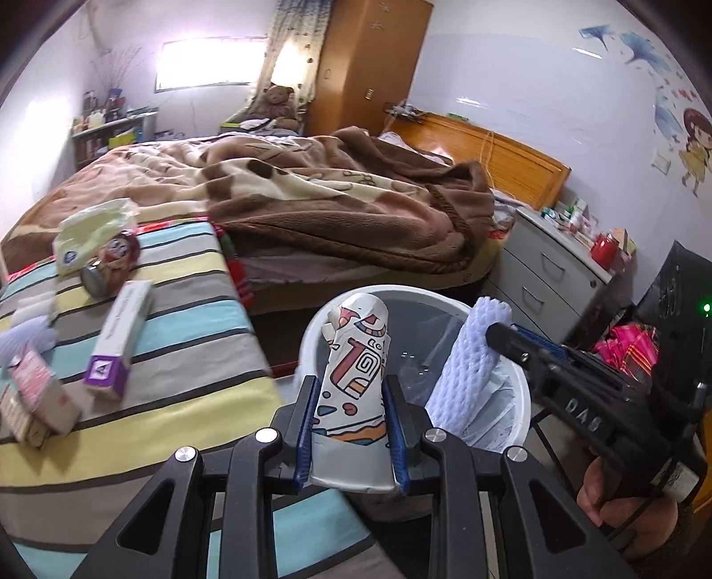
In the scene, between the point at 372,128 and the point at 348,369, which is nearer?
the point at 348,369

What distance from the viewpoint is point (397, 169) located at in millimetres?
931

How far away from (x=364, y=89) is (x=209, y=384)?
213.2cm

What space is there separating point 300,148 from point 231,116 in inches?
63.05

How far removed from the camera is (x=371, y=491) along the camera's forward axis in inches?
3.22

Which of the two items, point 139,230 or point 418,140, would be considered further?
point 418,140

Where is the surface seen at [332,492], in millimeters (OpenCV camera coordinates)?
(-14, 120, 155)

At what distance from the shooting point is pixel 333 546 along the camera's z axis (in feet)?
0.412

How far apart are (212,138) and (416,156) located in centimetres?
112.5

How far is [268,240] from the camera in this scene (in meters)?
0.483

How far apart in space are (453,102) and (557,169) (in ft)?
3.024

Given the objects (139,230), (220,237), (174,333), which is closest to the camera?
(174,333)

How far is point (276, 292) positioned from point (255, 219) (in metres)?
0.157

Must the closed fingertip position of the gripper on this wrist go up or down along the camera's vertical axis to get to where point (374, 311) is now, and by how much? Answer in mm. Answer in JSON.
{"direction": "up", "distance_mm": 36}

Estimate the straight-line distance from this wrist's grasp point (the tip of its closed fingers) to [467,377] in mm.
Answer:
82

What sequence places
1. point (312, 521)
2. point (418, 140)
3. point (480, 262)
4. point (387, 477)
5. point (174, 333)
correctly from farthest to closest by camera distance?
point (418, 140)
point (480, 262)
point (174, 333)
point (312, 521)
point (387, 477)

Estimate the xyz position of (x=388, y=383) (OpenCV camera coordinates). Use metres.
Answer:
(0.015, 0.030, 0.112)

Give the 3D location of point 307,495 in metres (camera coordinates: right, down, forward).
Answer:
(-0.030, 0.120, 0.150)

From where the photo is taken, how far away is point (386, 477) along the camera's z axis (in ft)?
0.277

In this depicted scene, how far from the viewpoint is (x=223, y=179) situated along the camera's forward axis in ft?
1.839

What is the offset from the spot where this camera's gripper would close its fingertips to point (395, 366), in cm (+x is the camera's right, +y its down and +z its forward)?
(5.1, 3.1, 19.8)

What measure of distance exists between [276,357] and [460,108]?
5.867 feet

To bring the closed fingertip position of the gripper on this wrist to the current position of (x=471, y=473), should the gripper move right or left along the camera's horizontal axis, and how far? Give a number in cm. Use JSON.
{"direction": "right", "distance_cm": 3.1}

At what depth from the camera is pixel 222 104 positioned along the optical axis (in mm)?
1698

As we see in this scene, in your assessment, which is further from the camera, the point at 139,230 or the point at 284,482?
the point at 139,230

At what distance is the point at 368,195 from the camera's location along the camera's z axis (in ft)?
2.442

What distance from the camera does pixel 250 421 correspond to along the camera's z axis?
18.0 cm
